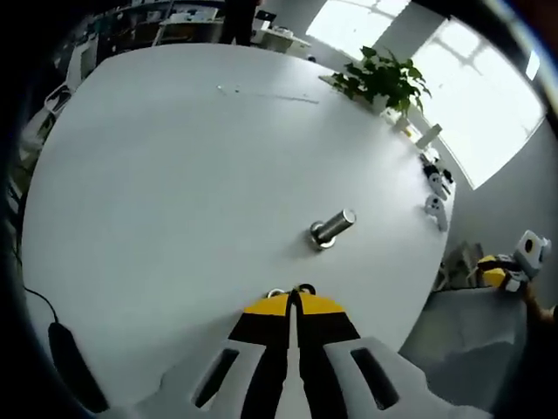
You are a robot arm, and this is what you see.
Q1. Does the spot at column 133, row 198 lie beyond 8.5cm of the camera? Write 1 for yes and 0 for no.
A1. 1

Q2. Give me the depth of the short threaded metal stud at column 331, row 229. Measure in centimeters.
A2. approximately 20.0cm

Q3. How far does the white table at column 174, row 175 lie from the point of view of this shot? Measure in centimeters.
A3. approximately 19.5cm

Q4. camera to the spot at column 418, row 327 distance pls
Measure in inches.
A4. approximately 9.0in

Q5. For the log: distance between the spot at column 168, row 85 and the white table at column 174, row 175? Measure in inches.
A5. approximately 11.4in

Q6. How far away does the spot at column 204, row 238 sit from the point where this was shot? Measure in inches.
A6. approximately 7.0in

